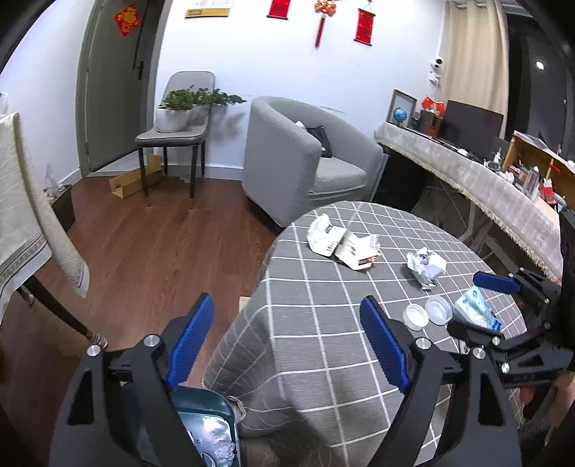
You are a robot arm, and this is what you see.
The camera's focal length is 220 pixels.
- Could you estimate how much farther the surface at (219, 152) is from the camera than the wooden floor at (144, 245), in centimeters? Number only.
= 59.7
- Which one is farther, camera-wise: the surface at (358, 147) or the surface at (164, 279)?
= surface at (358, 147)
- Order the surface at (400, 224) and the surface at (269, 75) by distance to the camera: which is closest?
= surface at (400, 224)
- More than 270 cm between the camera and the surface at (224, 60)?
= No
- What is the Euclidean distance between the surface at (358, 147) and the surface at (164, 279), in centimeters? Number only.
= 127.7
